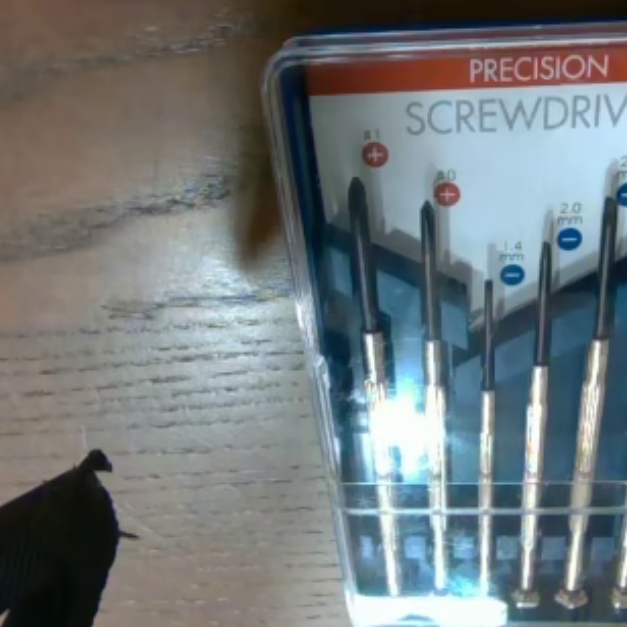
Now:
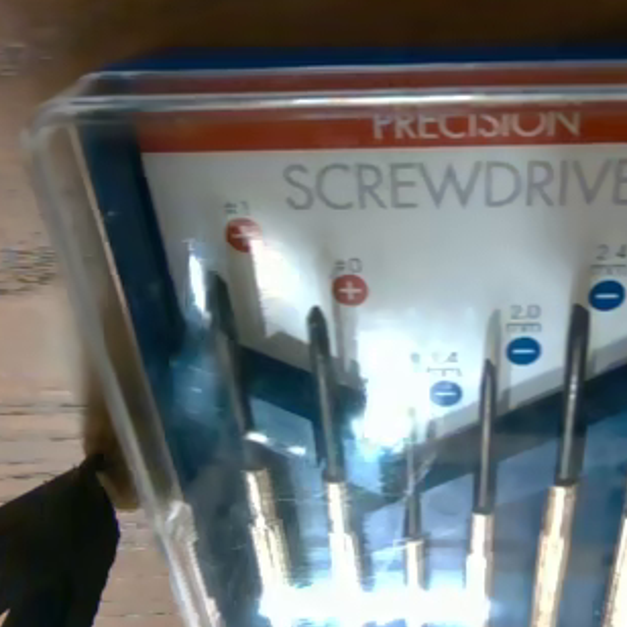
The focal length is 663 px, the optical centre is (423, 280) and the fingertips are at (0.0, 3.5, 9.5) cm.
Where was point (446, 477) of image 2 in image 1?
[513, 335]
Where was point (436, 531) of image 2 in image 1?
[504, 385]
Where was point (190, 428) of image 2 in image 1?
[334, 299]
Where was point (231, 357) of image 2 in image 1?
[363, 247]
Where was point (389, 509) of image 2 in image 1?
[472, 363]
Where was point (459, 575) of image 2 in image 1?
[520, 423]
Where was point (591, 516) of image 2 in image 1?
[619, 371]
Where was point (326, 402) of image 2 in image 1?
[430, 279]
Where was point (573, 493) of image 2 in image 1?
[606, 348]
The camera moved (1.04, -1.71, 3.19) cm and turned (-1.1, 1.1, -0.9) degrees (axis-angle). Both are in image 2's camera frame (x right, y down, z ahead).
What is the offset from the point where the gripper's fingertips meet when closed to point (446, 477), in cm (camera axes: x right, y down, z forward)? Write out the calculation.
Same point in image 1: (513, 335)
Lens distortion: small
Without the rotation = (513, 335) rotated by (1.1, -1.1, 0.9) degrees = (499, 323)
Shift in y = 323 - 477 = -154 px
Pixels from centre = 323 - 280 = 43 px
Depth = (focal length * move down - pixels from centre * move ahead) / shift = (663 * (-1.71) - 43 * 3.19) / (-154) = (-1133.73 - 137.17) / (-154) = -1270.9 / (-154) = 8.3 cm
Right of the camera = (x - centre x) * depth / focal length = (446 - 423) * 8.3 / 663 = 0.3 cm
Down from the camera = (y - centre y) * depth / focal length = (477 - 280) * 8.3 / 663 = 2.5 cm
Offset = (right, down, depth) - fingertips = (0.3, 2.5, 8.3) - (0.0, 3.5, 9.5) = (0.3, -1.0, -1.2) cm
Between the fingers? maybe
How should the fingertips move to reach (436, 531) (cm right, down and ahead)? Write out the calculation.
Same point in image 1: (504, 385)
Lens distortion: small
Without the rotation = (504, 385) rotated by (1.1, -1.1, 0.9) degrees = (489, 373)
Shift in y = 373 - 531 = -158 px
Pixels from centre = 373 - 280 = 93 px
Depth = (focal length * move down - pixels from centre * move ahead) / shift = (663 * (-1.71) - 93 * 3.19) / (-158) = (-1133.73 - 296.67) / (-158) = -1430.4 / (-158) = 9.1 cm
Right of the camera = (x - centre x) * depth / focal length = (436 - 423) * 9.1 / 663 = 0.2 cm
Down from the camera = (y - centre y) * depth / focal length = (531 - 280) * 9.1 / 663 = 3.4 cm
Offset = (right, down, depth) - fingertips = (0.2, 3.4, 9.1) - (0.0, 3.5, 9.5) = (0.2, -0.1, -0.4) cm
Between the fingers? yes
